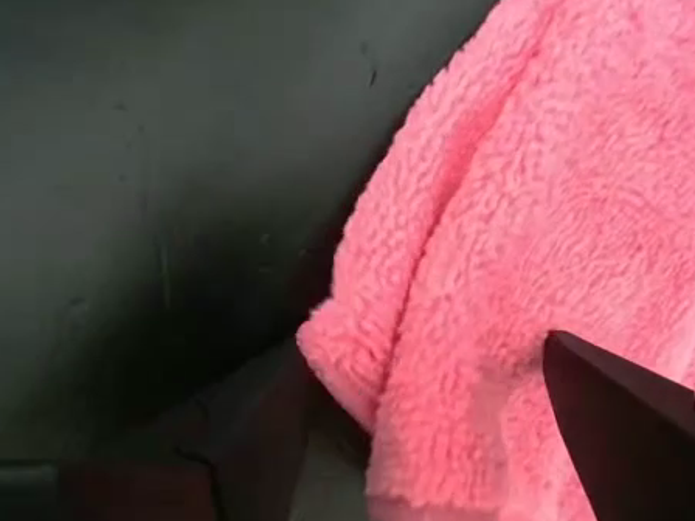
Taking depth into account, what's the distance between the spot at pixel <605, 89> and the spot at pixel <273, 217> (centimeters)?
That's roughly 8.1 cm.
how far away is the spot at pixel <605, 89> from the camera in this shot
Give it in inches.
The depth is 4.4 in.
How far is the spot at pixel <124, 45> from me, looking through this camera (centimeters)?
Roughly 9.5 cm.
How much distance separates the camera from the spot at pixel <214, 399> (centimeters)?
Depth: 7.4 cm.
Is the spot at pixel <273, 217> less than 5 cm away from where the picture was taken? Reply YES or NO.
NO
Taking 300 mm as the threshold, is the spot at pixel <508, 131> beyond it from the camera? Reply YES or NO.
NO
